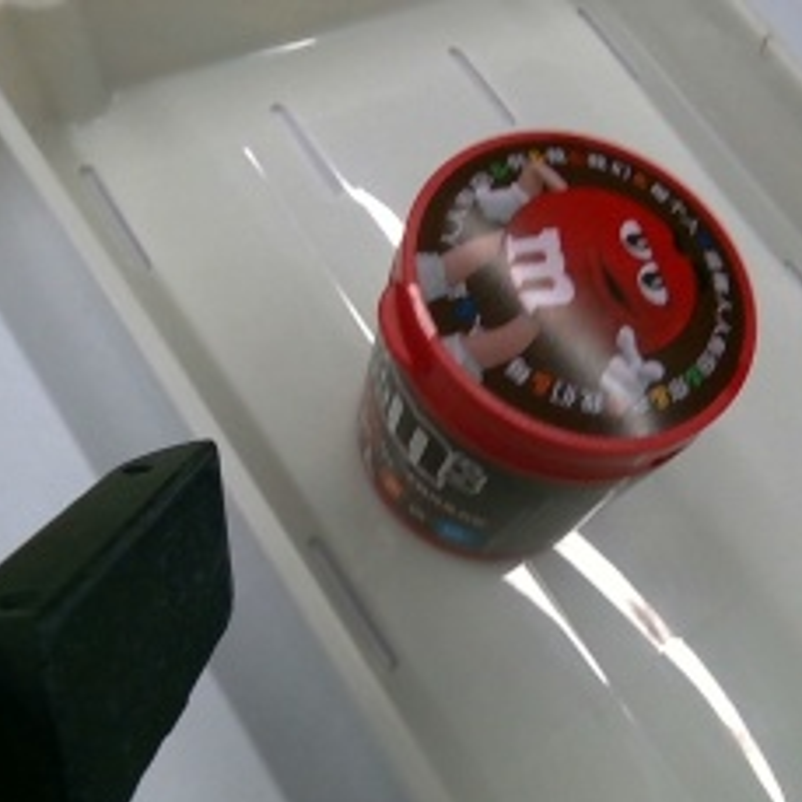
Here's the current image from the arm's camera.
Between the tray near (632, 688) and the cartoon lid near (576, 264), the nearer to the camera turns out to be the cartoon lid.
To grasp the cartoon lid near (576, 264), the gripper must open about 6 cm.
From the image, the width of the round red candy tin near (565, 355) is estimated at 6 cm.
